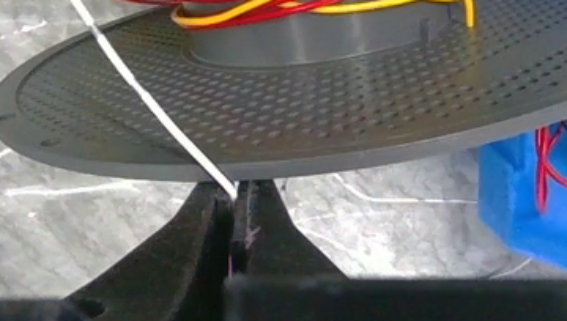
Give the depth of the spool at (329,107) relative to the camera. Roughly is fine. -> about 6 in
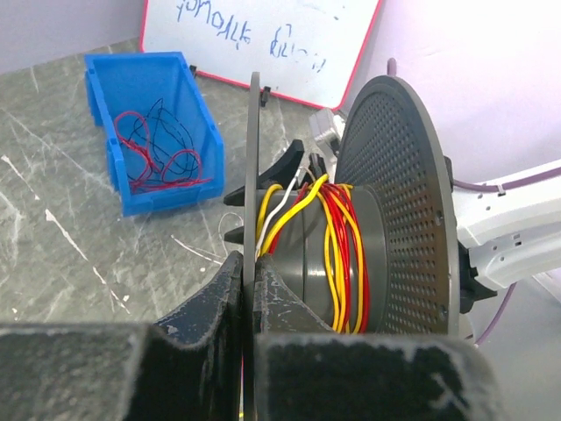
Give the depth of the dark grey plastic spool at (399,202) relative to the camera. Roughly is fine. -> about 7 in
